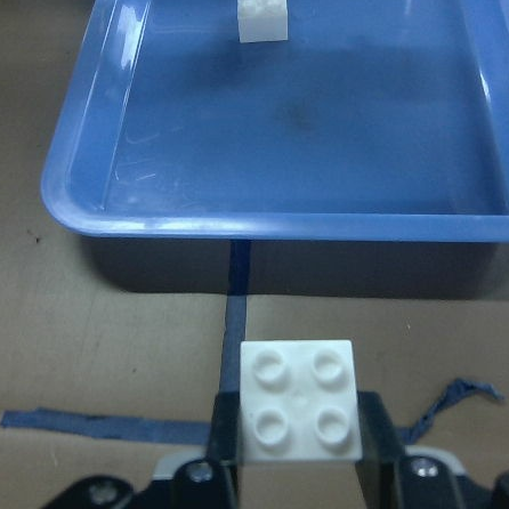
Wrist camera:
Seen from the camera, of the white block at (297, 384) and the tray the further one is the tray.
For the white block at (297, 384), the width is 31 millimeters.
